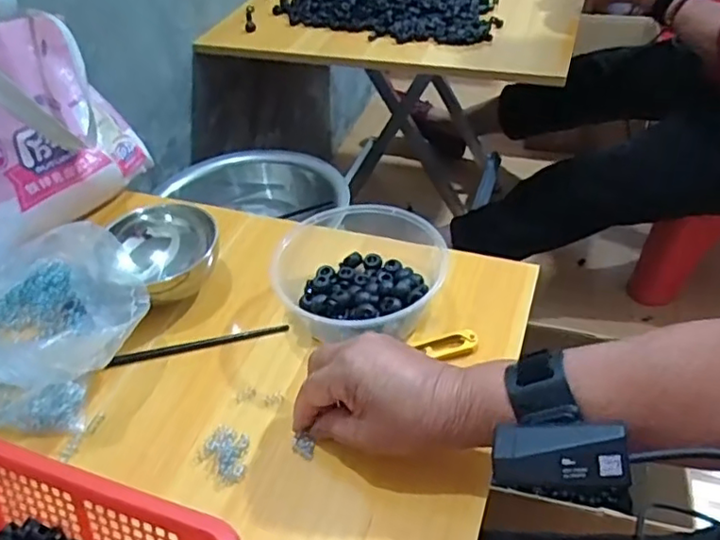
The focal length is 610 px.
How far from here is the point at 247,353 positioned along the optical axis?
507mm

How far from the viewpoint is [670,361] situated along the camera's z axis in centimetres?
33.6

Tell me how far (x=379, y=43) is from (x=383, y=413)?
2.269ft

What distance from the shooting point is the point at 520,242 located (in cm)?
107.7

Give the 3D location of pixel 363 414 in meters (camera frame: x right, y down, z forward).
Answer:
(0.002, 0.092, 0.391)

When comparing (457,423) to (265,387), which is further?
(265,387)

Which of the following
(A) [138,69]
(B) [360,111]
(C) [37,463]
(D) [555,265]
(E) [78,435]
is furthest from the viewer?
(B) [360,111]

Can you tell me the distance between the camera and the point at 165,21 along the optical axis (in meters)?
0.90

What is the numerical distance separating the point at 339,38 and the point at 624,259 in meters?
0.74

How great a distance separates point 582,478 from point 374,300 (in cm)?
23.1

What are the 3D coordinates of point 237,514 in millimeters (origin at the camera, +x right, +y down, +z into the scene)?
(-82, 163, 408)

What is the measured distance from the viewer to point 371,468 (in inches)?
16.34

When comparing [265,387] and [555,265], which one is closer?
[265,387]

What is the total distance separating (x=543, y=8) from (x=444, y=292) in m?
0.68

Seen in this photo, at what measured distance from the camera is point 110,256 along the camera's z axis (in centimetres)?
48.4

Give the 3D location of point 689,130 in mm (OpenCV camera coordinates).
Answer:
(469, -198, 874)

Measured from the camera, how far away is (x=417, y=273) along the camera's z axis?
546mm

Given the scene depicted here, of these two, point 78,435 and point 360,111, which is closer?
point 78,435

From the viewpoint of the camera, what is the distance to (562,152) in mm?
1513

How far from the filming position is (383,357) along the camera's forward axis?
399 mm

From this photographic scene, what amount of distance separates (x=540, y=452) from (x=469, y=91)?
114.7 centimetres

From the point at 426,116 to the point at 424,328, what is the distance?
3.517 ft

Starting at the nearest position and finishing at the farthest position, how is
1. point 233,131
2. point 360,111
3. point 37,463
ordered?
point 37,463
point 233,131
point 360,111
